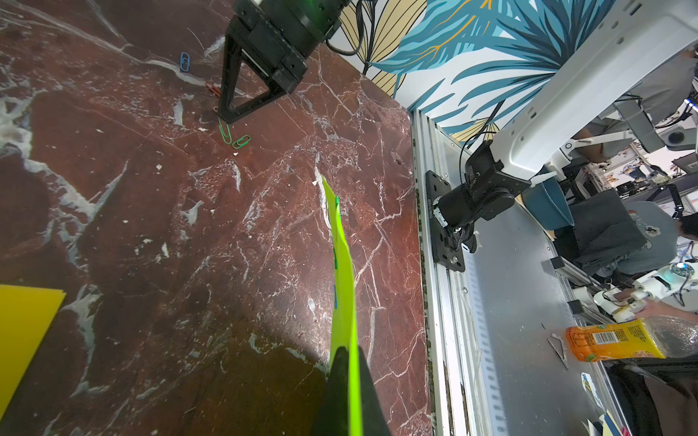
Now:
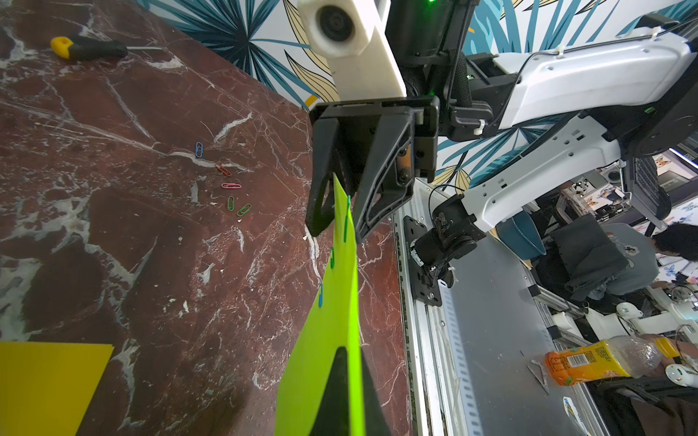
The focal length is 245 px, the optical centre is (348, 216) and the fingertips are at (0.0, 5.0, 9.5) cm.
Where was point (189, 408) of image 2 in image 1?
[169, 373]
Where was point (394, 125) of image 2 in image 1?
out of view
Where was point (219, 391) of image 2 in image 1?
[207, 353]
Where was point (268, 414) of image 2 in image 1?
[268, 382]
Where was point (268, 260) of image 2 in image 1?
[270, 204]
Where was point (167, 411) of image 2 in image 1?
[138, 375]
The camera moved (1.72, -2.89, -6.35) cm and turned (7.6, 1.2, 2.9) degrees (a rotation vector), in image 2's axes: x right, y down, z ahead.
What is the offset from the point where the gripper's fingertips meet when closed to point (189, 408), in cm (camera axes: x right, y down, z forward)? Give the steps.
Match in image 1: (169, 373)
Lens distortion: small
With the camera's turn undone = (169, 373) rotated by (-7.6, -1.2, -2.9) degrees = (151, 437)
Disparity in x = 151 − 189 = -38 px
Pixels from centre = 151 − 348 = -197 px
Depth = (focal length × move right − pixels from centre × move ahead) ÷ disparity = (245 × 1.72 − (-197) × (-6.35)) ÷ (-38) = (421.4 − 1250.95) ÷ (-38) = -829.55 ÷ (-38) = 21.8 cm
Right of the camera ≈ -14.2 cm
Down from the camera ≈ 16.1 cm
From the fingertips = (right, down, depth) − fingertips = (-14.2, 16.1, 21.8) − (0.0, 5.0, 9.5) = (-14.2, 11.1, 12.3) cm
If I closed now, would that point be between the fingertips? no
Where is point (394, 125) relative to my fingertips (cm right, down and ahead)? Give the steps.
Match in image 1: out of view, so can't triangulate
Depth ≈ 16.1 cm
Right of the camera ≈ 3.1 cm
Down from the camera ≈ -5.6 cm
From the fingertips = (right, down, depth) − fingertips = (3.1, -5.6, 16.1) − (0.0, 5.0, 9.5) = (3.1, -10.6, 6.6) cm
If I closed now, would that point be between the fingertips? no
